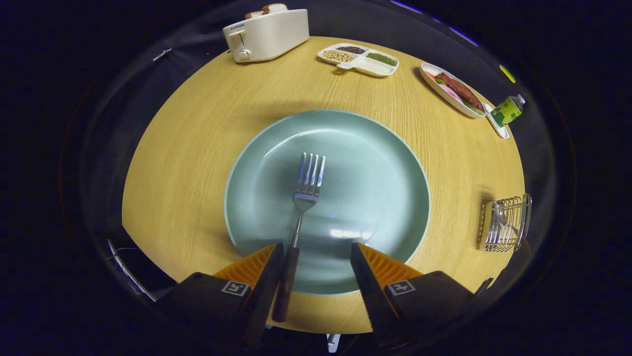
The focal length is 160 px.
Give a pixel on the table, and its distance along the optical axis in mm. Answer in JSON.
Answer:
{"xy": [187, 149], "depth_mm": 189}

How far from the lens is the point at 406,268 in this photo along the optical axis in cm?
8.7

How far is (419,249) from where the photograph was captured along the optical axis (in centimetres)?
15.6

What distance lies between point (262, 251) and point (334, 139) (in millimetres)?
153

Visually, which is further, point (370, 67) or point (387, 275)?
point (370, 67)

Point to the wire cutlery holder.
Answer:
(506, 222)

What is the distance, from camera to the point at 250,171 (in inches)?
6.30

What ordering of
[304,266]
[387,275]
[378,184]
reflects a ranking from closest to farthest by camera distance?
[387,275] < [304,266] < [378,184]

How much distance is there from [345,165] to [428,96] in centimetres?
26.1

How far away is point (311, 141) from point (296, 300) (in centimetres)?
21.5

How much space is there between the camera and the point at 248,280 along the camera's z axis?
78 mm

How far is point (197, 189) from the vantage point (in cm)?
17.3

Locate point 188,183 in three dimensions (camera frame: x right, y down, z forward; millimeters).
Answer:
(-187, -2, 175)

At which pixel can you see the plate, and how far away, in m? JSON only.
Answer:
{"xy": [375, 162], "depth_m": 0.175}

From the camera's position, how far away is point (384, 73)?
216mm

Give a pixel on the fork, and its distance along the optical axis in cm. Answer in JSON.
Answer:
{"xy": [301, 208], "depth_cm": 16.0}

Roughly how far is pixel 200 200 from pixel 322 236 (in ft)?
0.538

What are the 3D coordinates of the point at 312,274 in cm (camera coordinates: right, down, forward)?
(-0.8, 10.6, 14.3)

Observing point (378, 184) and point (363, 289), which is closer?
point (363, 289)

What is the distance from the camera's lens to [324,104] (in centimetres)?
20.5

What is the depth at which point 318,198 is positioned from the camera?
6.55 inches
